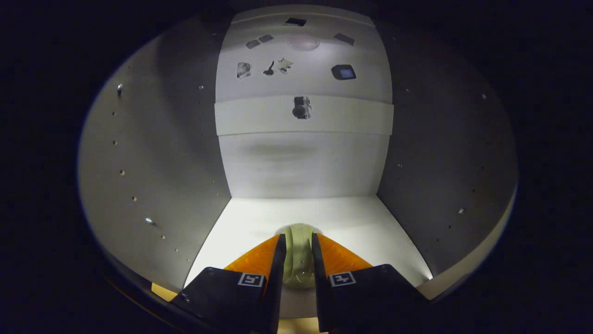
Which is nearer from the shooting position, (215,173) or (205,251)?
(205,251)

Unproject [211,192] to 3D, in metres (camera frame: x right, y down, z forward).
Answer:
(-0.165, 0.041, 0.250)

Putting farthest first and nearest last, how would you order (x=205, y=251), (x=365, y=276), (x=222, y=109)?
(x=222, y=109) > (x=205, y=251) > (x=365, y=276)

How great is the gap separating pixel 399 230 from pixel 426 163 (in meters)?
0.143

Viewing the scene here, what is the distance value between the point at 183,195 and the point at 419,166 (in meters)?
0.363

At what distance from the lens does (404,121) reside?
0.215 meters

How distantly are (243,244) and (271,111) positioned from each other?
0.261 meters

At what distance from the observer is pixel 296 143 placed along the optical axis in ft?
0.913

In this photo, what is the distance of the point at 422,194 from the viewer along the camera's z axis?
17.9cm

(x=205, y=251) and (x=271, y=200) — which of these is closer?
(x=205, y=251)

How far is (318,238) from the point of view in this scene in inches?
5.38

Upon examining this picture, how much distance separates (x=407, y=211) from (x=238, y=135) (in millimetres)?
353

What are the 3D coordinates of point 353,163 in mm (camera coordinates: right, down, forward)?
(110, -23, 300)

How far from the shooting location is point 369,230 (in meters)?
0.228

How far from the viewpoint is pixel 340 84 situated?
0.231m

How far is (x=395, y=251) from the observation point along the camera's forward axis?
17.0 cm

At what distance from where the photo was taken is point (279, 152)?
28.5 cm

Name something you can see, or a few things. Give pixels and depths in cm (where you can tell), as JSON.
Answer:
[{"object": "side walls", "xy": [153, 176]}, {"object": "cabinet", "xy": [301, 162], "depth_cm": 29.6}]
